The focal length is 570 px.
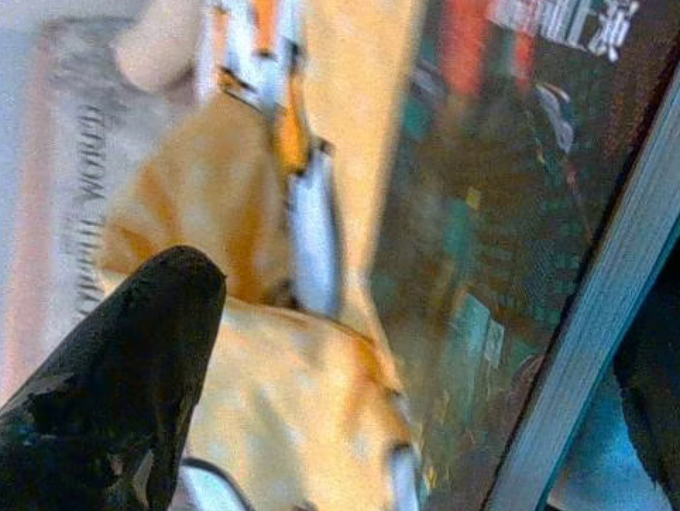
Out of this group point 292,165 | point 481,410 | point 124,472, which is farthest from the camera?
point 292,165

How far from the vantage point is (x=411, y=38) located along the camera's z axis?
0.176m

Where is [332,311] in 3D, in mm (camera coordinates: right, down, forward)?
(-3, 27, 280)

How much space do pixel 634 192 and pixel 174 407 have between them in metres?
0.068

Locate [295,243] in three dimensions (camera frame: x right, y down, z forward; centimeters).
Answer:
(-2.5, -0.7, 33.1)

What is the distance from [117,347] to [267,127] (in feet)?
1.192

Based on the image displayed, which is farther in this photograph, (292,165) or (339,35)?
(292,165)

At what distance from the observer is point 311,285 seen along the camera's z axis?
310 mm

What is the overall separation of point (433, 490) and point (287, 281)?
0.724 ft

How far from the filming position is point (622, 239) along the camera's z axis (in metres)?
0.079

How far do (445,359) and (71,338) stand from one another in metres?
0.089

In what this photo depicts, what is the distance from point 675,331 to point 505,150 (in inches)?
1.77

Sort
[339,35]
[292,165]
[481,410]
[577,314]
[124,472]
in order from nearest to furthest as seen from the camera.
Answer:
1. [124,472]
2. [577,314]
3. [481,410]
4. [339,35]
5. [292,165]

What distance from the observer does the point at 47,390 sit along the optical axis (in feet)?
0.210

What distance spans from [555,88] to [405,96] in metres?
0.095

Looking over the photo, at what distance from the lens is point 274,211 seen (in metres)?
0.380

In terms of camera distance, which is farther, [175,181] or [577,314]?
[175,181]

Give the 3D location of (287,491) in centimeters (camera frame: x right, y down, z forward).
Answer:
(-2.6, 12.0, 29.7)

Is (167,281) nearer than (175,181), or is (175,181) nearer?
(167,281)

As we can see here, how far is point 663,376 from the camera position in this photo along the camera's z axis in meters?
0.079

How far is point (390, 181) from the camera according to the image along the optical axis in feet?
0.636

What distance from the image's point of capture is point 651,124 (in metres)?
0.072

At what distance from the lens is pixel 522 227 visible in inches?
3.94
